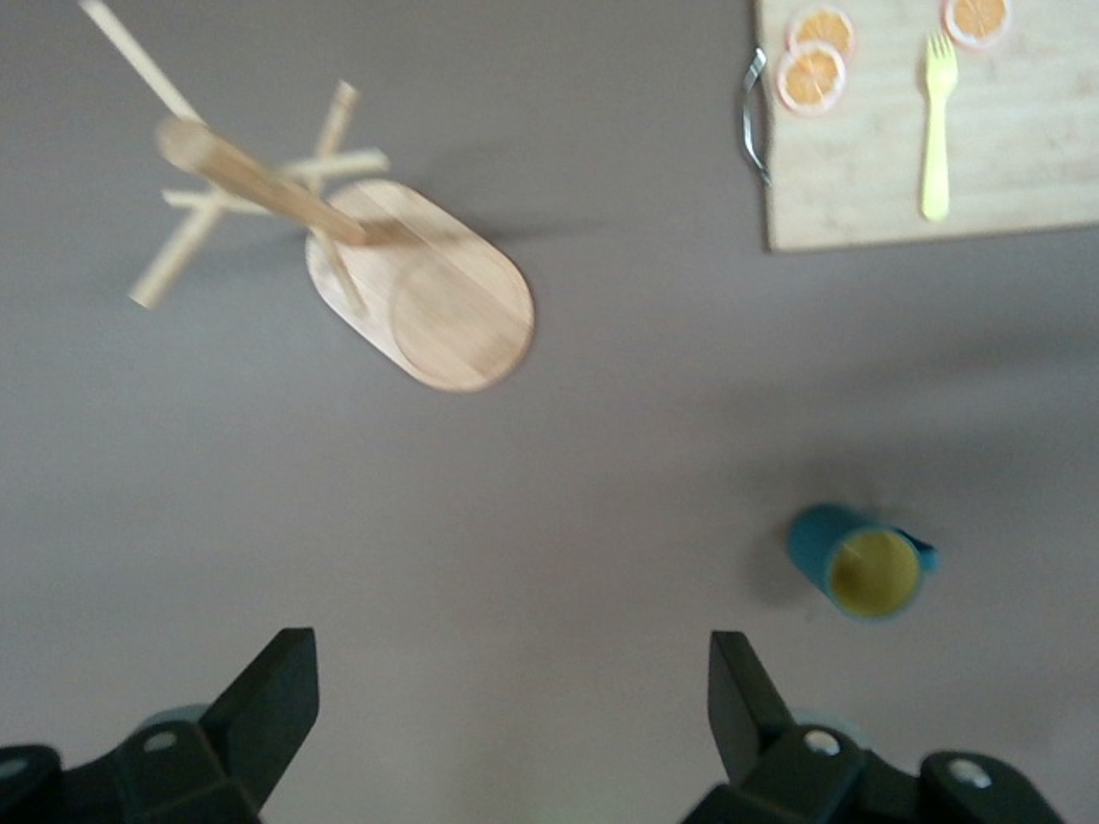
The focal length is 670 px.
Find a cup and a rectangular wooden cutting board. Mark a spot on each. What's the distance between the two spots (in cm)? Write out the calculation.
Cup: pixel (868, 565), depth ≈ 60.8 cm
Rectangular wooden cutting board: pixel (845, 163), depth ≈ 58.9 cm
Offset in the image plane ≈ 36.3 cm
Depth offset = 60.8 − 58.9 = 1.9 cm
Total distance = √(offset in the image plane² + depth offset²) = √(36.3² + 1.9²) = 36.3 cm
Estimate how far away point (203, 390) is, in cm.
61.8
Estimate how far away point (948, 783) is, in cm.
9.3
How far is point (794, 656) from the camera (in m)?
0.66
